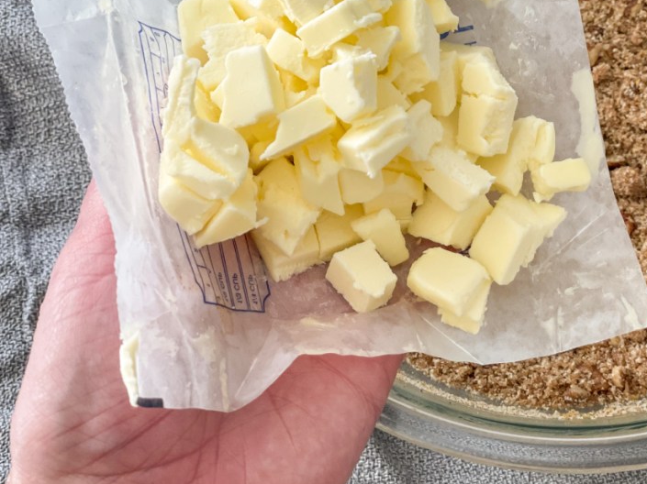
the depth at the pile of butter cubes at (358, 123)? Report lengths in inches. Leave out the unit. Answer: 13.2
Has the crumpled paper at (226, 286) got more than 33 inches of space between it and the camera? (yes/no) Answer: no
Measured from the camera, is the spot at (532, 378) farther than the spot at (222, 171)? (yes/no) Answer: yes
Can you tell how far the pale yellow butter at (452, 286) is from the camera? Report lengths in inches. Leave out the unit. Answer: 14.1
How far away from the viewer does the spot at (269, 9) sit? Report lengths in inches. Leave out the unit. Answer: 13.6
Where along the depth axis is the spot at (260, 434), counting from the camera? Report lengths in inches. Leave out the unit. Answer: 14.4
